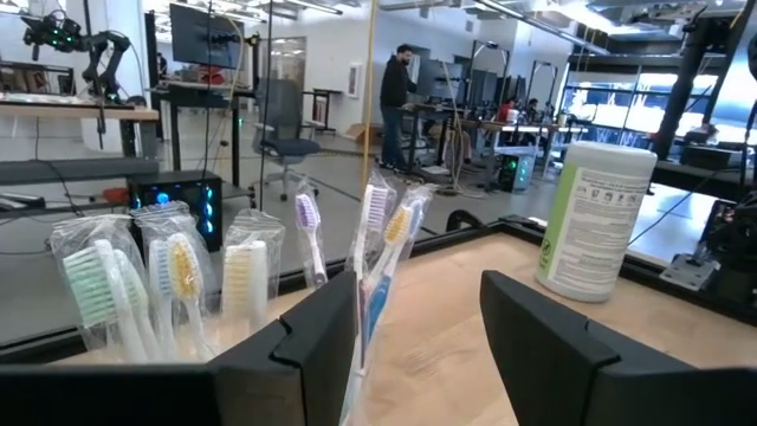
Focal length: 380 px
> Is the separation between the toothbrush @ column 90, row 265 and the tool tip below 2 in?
No.
